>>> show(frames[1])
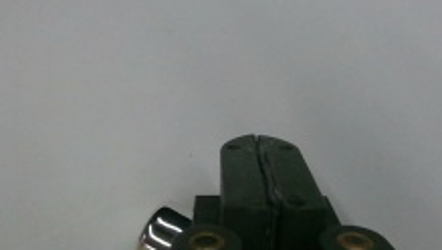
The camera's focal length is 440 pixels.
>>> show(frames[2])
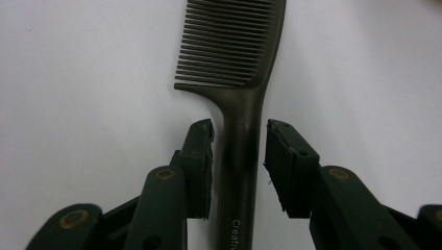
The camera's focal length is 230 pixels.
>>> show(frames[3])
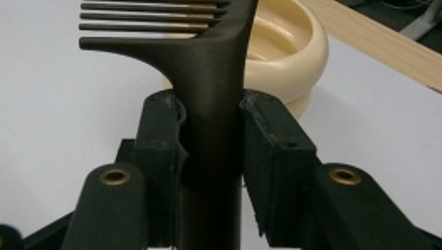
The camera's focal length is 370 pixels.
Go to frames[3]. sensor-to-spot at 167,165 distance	74 millimeters
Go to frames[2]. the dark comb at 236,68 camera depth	100 millimeters
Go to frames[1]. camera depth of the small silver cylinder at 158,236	122 millimeters
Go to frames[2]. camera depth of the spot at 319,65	130 millimeters
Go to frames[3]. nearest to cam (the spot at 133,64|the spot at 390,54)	The spot at 133,64
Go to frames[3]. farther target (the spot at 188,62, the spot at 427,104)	The spot at 427,104
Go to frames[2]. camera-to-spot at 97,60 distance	112 millimeters
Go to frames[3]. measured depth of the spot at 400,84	346 millimeters
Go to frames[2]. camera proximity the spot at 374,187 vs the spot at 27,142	The spot at 27,142
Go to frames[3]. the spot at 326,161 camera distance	285 millimeters
